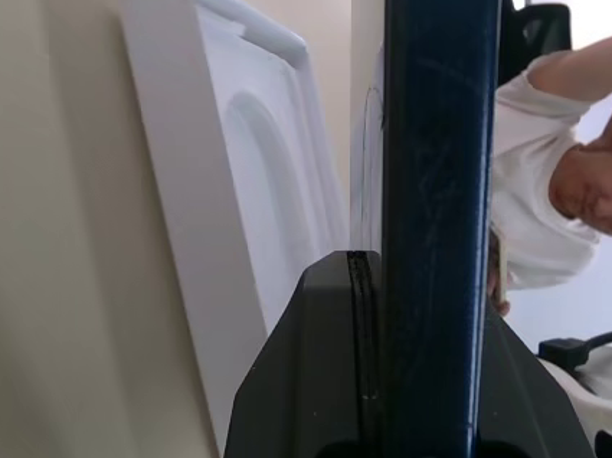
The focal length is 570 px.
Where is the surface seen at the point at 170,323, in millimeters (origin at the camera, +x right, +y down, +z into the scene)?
(-34, 24, 146)

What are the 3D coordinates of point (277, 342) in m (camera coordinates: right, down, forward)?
(-0.004, 0.014, 0.073)

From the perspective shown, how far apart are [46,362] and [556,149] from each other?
3.312 feet

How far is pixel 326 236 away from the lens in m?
0.26

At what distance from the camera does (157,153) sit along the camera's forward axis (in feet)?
0.50

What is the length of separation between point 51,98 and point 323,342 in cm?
9.0

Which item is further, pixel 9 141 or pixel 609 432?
pixel 609 432

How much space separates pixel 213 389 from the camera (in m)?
0.16

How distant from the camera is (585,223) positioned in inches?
39.51

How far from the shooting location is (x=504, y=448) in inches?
2.37

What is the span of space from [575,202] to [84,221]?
998mm

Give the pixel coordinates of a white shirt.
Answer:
[532, 189]

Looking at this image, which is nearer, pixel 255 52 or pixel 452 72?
pixel 452 72

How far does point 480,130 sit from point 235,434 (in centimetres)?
4.2

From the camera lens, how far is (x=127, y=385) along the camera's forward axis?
128mm

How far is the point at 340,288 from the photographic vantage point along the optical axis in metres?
0.08

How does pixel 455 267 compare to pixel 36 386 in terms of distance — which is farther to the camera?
pixel 36 386

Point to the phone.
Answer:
(441, 84)

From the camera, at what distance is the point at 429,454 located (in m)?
0.06
